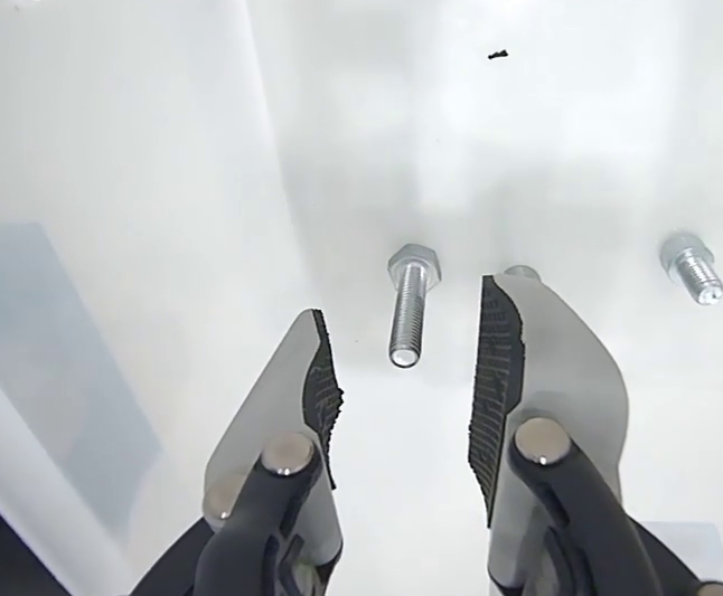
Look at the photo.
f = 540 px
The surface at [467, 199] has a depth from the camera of 14.5 centimeters.
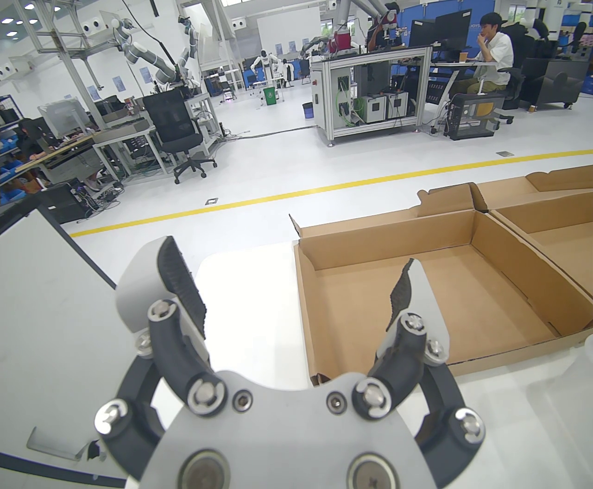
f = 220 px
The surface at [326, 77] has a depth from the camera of 246.6 centimeters.
